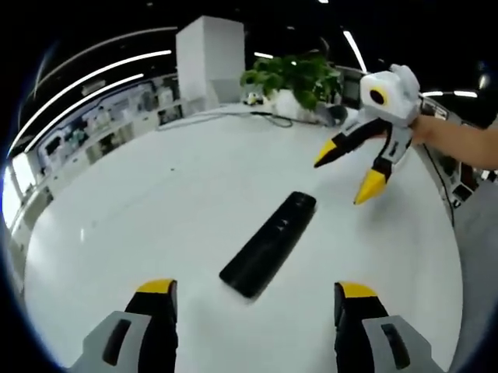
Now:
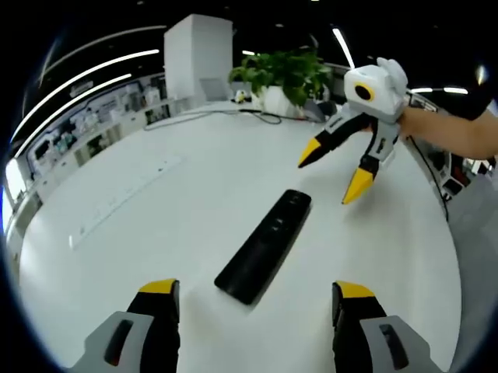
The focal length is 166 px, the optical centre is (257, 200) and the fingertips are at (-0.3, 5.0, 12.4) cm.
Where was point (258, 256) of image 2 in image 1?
[261, 253]
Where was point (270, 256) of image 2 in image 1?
[273, 253]
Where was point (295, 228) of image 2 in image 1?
[298, 229]
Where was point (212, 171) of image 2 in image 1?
[222, 172]
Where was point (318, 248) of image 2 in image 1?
[321, 248]
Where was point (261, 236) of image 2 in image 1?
[266, 234]
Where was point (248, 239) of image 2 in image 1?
[253, 237]
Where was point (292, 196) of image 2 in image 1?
[298, 198]
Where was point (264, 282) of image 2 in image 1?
[266, 277]
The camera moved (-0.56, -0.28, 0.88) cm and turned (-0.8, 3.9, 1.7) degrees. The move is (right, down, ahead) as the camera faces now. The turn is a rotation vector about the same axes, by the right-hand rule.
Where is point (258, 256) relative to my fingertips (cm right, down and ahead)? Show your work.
Match in image 1: (261, 253)
Lens distortion: small
Corrected for the turn = (261, 253) rotated by (0.8, -3.9, -1.7) degrees = (251, 251)
Parallax in x = 251 - 258 = -7 px, too small to triangulate
Depth ≈ 15.2 cm
Right of the camera ≈ 0.1 cm
Down from the camera ≈ 5.4 cm
From the fingertips = (right, down, depth) - fingertips = (0.1, 5.4, 15.2) - (-0.3, 5.0, 12.4) = (0.4, 0.4, 2.8) cm
Would closing now pinch that exact spot? no
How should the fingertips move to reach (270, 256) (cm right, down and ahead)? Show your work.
Match in image 1: (273, 253)
Lens distortion: small
Corrected for the turn = (273, 253) rotated by (0.8, -3.9, -1.7) degrees = (263, 250)
Parallax in x = 263 - 270 = -7 px, too small to triangulate
Depth ≈ 15.3 cm
Right of the camera ≈ 1.3 cm
Down from the camera ≈ 5.5 cm
From the fingertips = (right, down, depth) - fingertips = (1.3, 5.5, 15.3) - (-0.3, 5.0, 12.4) = (1.6, 0.5, 2.9) cm
Would closing now pinch that exact spot? no
